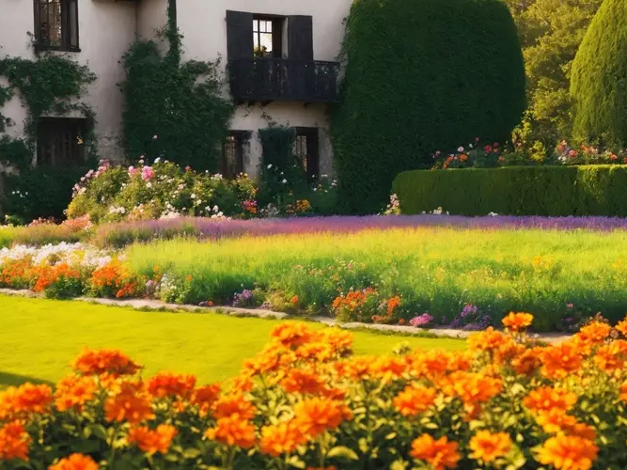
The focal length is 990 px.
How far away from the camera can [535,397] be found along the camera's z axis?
364cm

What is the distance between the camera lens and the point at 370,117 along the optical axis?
84.5 ft

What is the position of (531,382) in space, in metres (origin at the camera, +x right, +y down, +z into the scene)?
(0.98, 0.66, 4.41)

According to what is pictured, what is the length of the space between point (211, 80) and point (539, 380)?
70.3 feet

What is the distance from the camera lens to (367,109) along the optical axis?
25702 millimetres

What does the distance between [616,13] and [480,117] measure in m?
5.93

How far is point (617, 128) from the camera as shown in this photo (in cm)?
2075

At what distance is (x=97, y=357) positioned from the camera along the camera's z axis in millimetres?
4209

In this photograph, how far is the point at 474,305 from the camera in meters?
8.95

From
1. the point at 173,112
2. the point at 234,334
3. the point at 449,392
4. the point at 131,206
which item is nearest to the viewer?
the point at 449,392

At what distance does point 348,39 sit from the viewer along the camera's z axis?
26.1m

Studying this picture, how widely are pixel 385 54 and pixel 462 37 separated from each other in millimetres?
2313

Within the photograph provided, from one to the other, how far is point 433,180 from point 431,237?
29.2 feet

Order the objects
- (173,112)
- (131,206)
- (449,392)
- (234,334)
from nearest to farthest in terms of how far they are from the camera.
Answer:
(449,392) < (234,334) < (131,206) < (173,112)

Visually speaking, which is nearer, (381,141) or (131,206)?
(131,206)

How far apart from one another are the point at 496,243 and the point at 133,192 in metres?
9.89

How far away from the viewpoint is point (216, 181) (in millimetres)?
20643

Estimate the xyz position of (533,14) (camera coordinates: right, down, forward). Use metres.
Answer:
(9.13, -9.16, 40.87)

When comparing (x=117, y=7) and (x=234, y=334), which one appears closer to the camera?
(x=234, y=334)

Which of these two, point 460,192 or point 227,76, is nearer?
point 460,192

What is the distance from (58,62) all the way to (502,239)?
49.8ft

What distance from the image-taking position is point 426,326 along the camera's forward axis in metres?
8.99

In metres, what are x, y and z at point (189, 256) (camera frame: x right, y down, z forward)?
(-1.48, 0.25, 11.89)
